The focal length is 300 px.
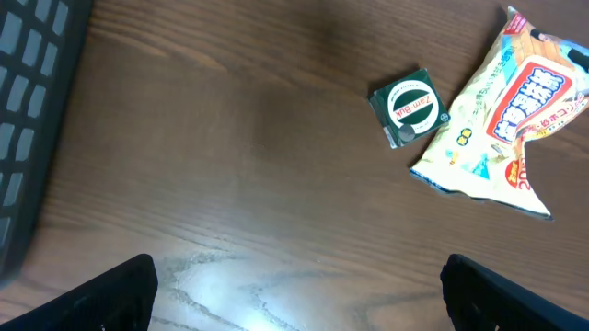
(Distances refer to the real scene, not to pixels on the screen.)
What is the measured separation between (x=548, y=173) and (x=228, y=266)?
37.8 cm

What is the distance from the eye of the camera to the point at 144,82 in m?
0.302

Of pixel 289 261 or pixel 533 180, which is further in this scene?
pixel 533 180

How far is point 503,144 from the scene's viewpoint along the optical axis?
290 millimetres

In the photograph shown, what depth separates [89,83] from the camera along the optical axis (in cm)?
29.6

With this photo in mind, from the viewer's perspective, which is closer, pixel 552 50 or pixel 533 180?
pixel 552 50

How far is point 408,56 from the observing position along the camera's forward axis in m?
0.335

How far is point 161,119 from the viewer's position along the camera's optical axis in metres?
0.301

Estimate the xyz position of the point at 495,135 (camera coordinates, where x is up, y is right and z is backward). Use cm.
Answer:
(3.1, 19.6, -29.3)

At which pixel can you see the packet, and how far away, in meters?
(410,105), 0.306 meters

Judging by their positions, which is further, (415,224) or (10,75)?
(415,224)

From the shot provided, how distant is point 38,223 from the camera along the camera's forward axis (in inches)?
11.12

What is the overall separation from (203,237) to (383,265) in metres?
0.189

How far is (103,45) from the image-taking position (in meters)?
0.299

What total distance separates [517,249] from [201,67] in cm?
40.2

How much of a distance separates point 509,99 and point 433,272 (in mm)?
193

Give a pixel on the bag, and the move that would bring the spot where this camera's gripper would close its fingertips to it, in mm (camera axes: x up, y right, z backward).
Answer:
[506,109], offset (89, 207, -196)

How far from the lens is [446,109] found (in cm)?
33.7

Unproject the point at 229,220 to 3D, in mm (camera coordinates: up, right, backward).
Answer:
(-54, -68, -303)
